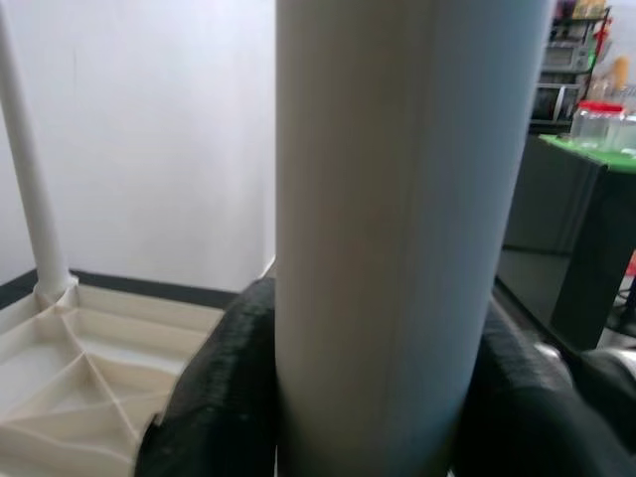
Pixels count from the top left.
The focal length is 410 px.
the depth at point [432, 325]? 5.3 centimetres
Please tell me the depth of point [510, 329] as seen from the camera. 6.7 centimetres
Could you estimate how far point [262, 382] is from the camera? 6.0 centimetres
